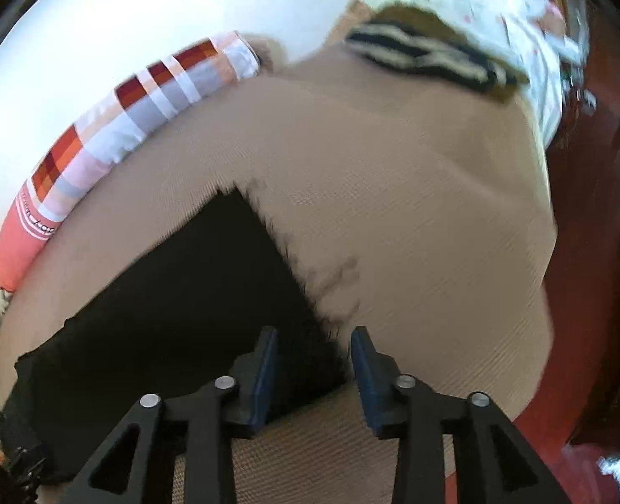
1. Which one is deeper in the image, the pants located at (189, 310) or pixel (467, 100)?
Pixel (467, 100).
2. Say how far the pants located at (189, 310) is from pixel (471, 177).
About 276 millimeters.
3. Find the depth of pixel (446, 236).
About 172 millimeters.
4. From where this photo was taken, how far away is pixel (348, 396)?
About 133 millimeters.
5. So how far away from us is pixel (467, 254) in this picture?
About 162 millimeters.
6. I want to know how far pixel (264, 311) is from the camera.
About 167 millimeters.
